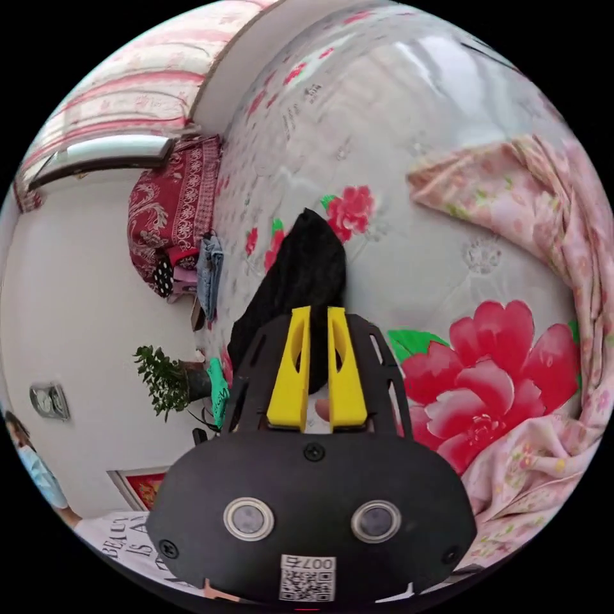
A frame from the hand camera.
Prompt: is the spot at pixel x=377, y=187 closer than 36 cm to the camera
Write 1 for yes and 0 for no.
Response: 1

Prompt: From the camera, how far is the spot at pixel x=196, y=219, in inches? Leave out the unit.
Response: 41.4

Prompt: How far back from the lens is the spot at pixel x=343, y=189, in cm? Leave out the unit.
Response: 25.5

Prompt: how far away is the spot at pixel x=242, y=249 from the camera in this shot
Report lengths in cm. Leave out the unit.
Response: 60.4

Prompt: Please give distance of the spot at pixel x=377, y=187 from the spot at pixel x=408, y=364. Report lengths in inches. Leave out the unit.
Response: 9.7

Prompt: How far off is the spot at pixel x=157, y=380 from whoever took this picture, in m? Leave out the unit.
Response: 0.910

